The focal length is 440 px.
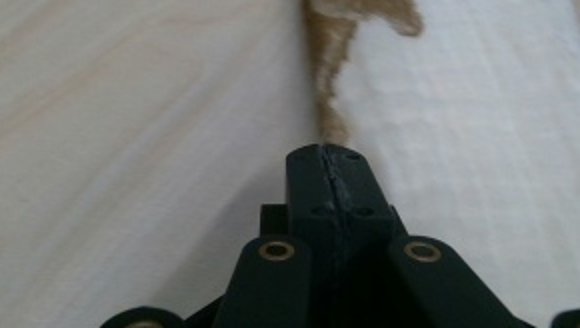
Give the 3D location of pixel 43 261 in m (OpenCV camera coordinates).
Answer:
(-0.065, 0.026, 0.113)

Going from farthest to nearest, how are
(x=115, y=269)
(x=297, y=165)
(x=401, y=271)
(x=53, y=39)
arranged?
(x=53, y=39) > (x=115, y=269) > (x=297, y=165) > (x=401, y=271)

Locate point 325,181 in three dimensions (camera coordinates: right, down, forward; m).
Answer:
(0.007, 0.003, 0.087)

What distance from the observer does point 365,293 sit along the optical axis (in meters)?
0.08

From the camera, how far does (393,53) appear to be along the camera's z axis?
0.12 meters

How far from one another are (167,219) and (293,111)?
48 millimetres

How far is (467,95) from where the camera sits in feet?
0.43

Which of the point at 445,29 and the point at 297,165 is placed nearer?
the point at 297,165

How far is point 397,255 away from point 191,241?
63 mm

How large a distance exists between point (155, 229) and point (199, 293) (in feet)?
0.07

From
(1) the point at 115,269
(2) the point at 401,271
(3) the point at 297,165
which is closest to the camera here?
(2) the point at 401,271

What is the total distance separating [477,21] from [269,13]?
6.8 cm

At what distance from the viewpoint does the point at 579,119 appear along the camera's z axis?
13.0 centimetres

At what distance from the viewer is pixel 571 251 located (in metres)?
0.10

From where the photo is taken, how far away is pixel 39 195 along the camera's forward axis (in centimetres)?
12.0

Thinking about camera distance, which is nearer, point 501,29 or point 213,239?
point 213,239

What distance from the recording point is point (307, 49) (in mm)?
137

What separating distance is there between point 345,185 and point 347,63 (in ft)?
0.15

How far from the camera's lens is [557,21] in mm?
142

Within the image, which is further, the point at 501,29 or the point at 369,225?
the point at 501,29

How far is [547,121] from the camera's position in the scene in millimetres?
129

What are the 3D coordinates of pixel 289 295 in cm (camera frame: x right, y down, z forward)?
(0.0, 1.9, 6.2)
